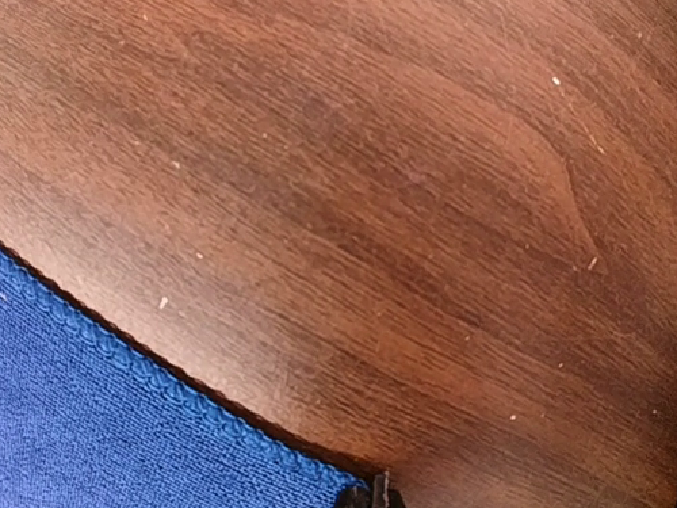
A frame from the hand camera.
camera depth of the point at (31, 405): 0.095 metres
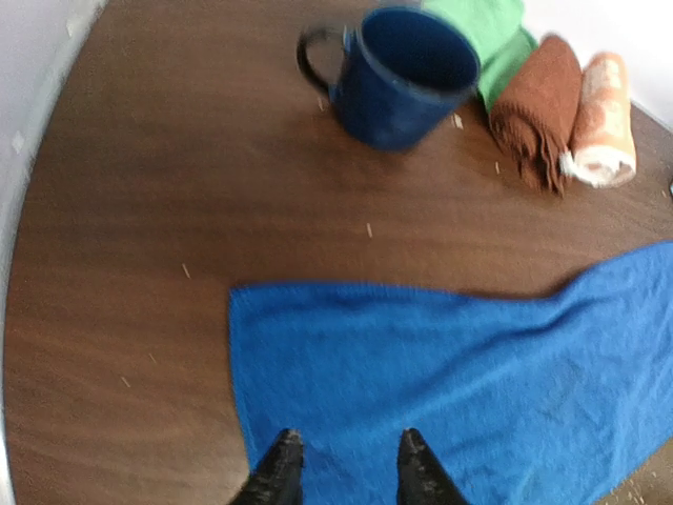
camera depth of the point at (326, 153): 0.257 metres
